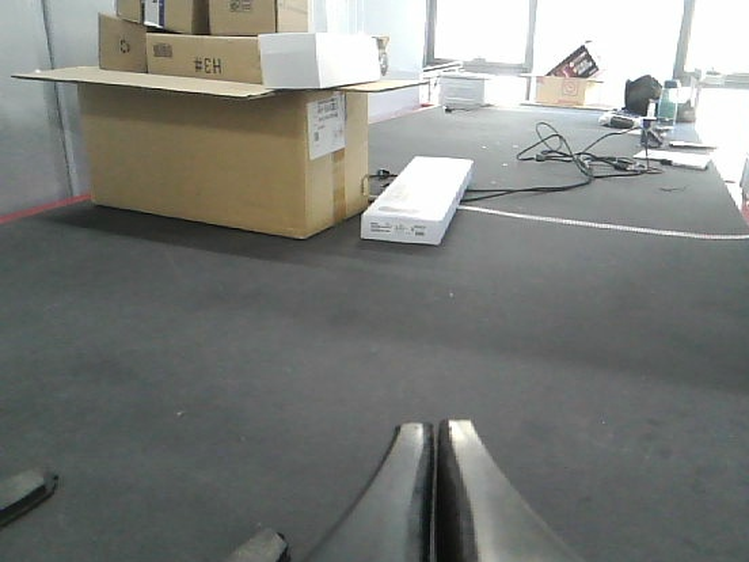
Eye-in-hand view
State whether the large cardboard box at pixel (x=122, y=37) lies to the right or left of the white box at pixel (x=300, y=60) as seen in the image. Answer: left
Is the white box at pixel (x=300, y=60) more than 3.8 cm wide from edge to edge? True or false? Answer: true
